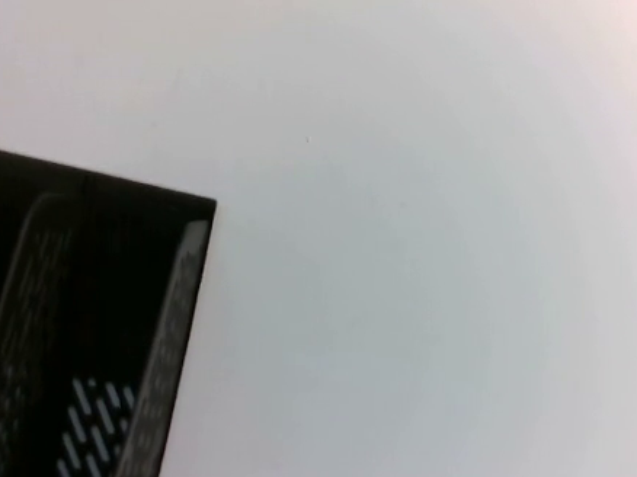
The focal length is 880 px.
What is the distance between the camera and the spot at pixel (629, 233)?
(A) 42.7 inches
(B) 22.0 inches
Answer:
(B) 22.0 inches
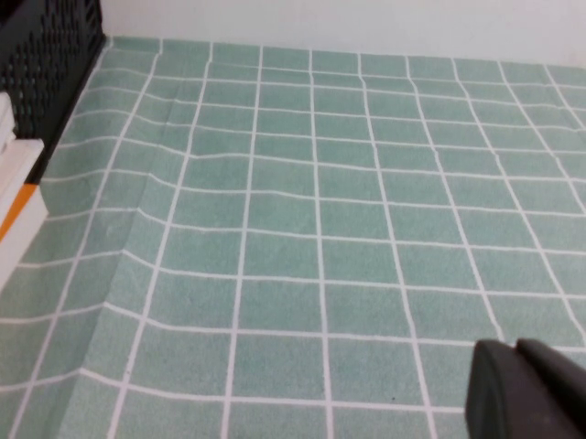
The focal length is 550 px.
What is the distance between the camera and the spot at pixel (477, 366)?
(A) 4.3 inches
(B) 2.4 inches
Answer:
(A) 4.3 inches
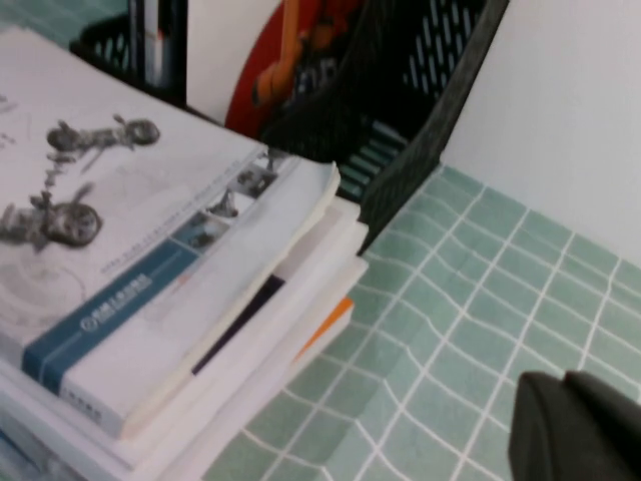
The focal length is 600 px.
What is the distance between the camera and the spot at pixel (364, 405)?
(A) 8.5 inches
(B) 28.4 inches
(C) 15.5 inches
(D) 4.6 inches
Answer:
(C) 15.5 inches
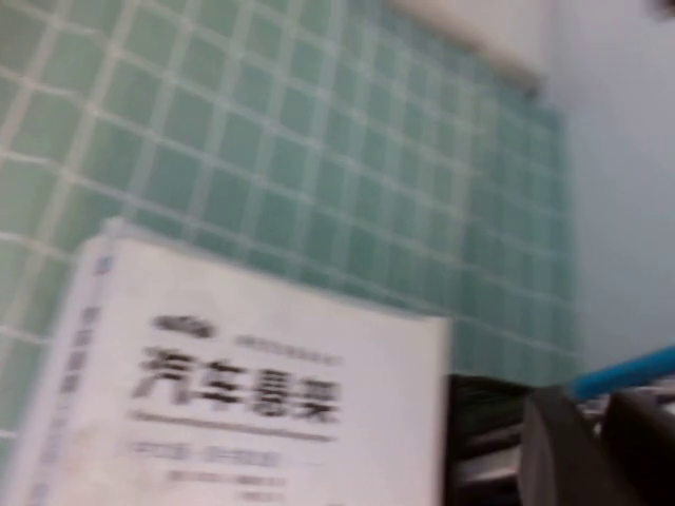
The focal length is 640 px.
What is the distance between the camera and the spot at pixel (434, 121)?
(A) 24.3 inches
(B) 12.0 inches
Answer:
(A) 24.3 inches
